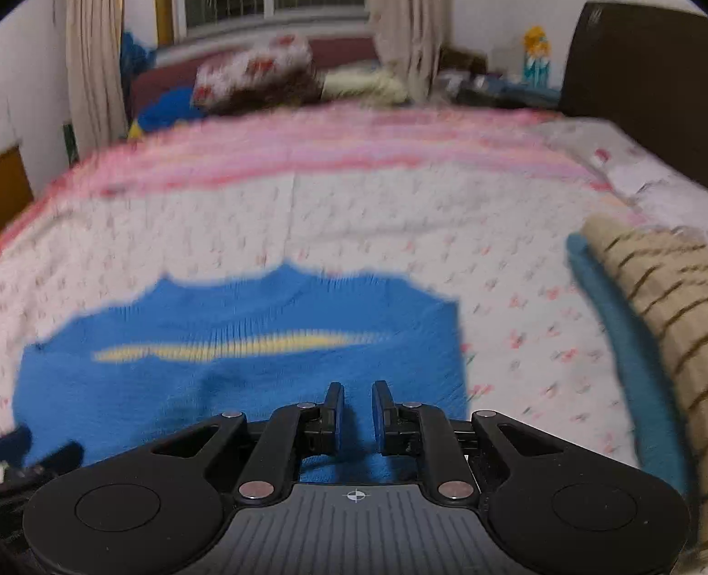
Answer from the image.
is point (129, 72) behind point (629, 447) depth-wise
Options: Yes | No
Yes
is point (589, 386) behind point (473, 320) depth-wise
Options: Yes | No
No
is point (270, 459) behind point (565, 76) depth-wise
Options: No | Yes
No
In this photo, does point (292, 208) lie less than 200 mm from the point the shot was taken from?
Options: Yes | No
No
